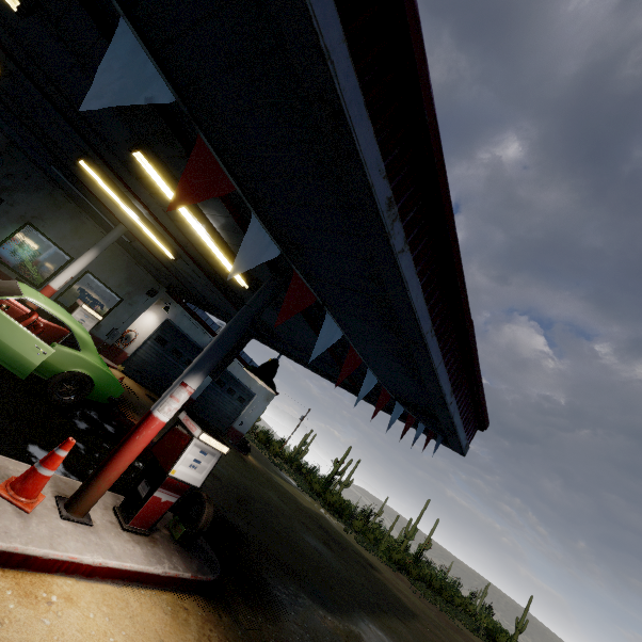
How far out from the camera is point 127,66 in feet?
4.83

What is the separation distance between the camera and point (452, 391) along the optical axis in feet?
15.5

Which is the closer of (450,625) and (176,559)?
(176,559)

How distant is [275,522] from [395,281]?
1140 cm

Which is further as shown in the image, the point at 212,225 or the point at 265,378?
the point at 212,225

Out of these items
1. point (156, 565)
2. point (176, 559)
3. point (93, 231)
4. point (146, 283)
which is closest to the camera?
point (156, 565)

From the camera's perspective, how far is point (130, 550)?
4.13 meters

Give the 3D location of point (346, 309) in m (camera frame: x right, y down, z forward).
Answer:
(0.37, -0.17, 5.09)

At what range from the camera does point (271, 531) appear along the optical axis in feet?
33.7

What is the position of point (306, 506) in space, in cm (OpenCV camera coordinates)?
(-98, 1249, 2313)

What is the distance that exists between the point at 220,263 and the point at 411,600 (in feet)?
74.5

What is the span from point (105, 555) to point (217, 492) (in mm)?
6478

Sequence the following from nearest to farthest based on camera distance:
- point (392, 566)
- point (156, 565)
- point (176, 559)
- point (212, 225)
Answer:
point (156, 565), point (176, 559), point (212, 225), point (392, 566)

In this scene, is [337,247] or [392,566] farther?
[392,566]

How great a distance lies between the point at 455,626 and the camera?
83.8 feet

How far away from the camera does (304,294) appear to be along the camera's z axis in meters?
2.52

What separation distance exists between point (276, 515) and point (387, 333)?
36.7ft

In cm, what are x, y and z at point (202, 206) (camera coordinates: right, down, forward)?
(-192, -185, 544)

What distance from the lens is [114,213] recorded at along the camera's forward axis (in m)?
9.51

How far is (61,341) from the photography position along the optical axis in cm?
683

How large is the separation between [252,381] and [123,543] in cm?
1730

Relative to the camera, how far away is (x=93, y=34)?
3.55 metres

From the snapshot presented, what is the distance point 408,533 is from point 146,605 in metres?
59.2
